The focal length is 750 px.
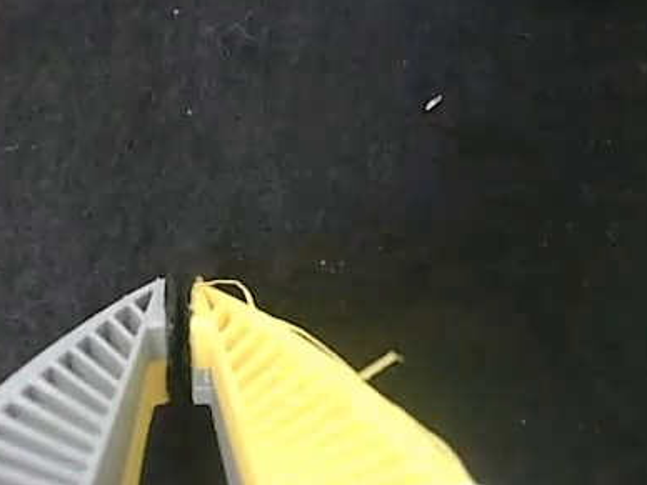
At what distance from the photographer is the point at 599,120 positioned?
159 millimetres

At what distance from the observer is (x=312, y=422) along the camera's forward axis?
99 millimetres

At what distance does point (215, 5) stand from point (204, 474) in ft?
0.31

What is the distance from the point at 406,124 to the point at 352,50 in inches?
0.76

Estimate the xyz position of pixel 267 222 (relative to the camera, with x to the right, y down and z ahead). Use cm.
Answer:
(-1.2, -0.4, 15.5)

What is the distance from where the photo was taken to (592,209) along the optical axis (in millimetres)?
158

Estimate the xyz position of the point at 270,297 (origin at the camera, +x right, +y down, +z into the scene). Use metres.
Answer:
(-0.011, 0.011, 0.155)

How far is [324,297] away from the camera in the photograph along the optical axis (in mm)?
155

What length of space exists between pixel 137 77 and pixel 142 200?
0.03 metres

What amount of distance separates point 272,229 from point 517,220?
50 millimetres

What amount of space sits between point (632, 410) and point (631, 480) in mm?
13

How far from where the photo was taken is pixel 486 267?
15.6 cm

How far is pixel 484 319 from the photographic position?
0.509 feet

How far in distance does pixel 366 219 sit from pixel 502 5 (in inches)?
2.14

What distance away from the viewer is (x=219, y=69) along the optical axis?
15.7 centimetres

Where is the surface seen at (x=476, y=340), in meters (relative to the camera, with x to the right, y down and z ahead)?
(0.030, 0.019, 0.155)

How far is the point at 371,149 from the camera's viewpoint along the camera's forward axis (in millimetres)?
157

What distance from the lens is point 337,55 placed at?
0.16 meters
